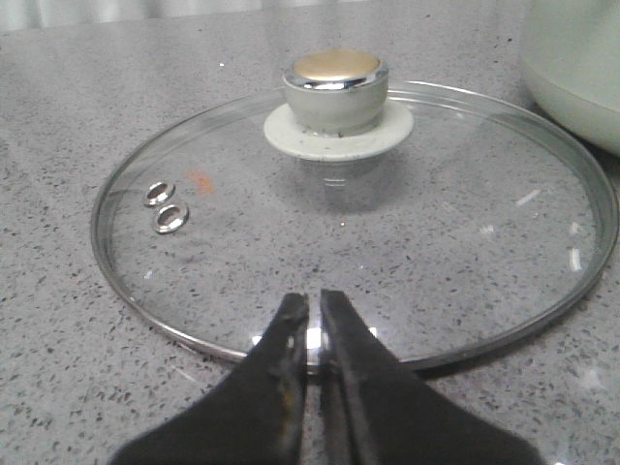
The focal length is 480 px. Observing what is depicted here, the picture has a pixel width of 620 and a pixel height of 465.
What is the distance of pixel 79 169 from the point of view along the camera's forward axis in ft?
0.942

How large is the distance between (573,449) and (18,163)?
0.319 metres

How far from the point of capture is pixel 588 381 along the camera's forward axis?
5.86 inches

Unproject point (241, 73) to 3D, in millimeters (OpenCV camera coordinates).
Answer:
(-60, -121, 415)

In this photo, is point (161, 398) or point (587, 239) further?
point (587, 239)

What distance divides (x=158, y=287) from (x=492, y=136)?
0.206 m

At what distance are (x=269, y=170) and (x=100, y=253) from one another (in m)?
0.101

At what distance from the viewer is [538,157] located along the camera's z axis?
261 mm

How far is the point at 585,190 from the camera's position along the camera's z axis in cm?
22.9

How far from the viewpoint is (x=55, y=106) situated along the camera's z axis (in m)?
0.377

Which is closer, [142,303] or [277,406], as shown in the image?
[277,406]

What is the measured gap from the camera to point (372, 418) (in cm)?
6.1

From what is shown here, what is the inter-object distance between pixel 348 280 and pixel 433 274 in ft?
0.112

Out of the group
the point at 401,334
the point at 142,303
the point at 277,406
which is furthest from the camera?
the point at 142,303

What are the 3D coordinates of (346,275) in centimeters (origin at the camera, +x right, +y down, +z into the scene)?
(1.5, 2.6, 19.5)

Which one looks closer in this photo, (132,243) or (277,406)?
(277,406)

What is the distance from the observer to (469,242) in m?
0.207

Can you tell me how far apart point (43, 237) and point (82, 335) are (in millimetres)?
77

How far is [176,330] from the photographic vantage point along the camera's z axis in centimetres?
17.1

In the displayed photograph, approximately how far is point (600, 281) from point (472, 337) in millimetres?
60

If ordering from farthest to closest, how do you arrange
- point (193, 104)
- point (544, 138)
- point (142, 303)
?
point (193, 104) > point (544, 138) > point (142, 303)

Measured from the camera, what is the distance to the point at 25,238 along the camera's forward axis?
23.2 cm

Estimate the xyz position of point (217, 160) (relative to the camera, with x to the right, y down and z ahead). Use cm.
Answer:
(-5.6, -3.2, 28.5)
